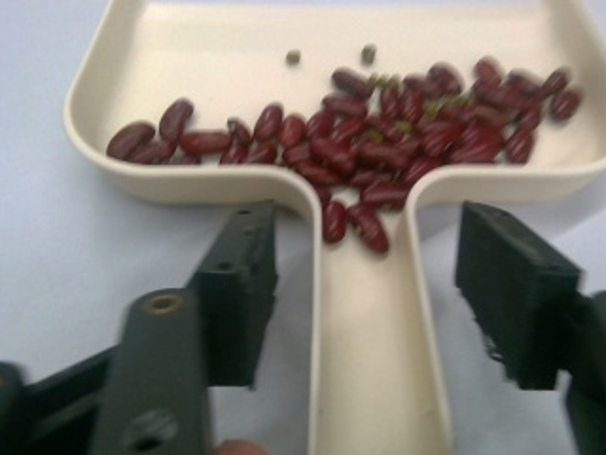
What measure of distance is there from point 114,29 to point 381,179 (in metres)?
0.111

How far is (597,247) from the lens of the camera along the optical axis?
0.392 feet

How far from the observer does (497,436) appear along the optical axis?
9.5 cm

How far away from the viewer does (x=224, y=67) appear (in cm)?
15.7

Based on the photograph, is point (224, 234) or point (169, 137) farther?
point (169, 137)

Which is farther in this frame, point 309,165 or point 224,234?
point 309,165

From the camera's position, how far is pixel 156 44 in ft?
0.544

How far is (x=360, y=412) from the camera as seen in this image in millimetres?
87

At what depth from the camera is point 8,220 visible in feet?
0.437

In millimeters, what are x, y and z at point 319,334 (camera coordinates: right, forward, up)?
(4, 89, -23)

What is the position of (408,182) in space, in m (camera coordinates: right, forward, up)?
(0.029, 0.110, 0.012)

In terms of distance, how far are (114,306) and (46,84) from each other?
0.103m

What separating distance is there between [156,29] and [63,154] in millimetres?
64

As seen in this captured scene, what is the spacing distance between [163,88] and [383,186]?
0.093 m

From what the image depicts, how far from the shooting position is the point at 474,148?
11.5cm

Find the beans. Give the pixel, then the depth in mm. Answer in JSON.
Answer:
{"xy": [370, 143], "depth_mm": 117}

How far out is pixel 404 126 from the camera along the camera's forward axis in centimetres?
12.5

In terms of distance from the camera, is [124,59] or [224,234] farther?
[124,59]
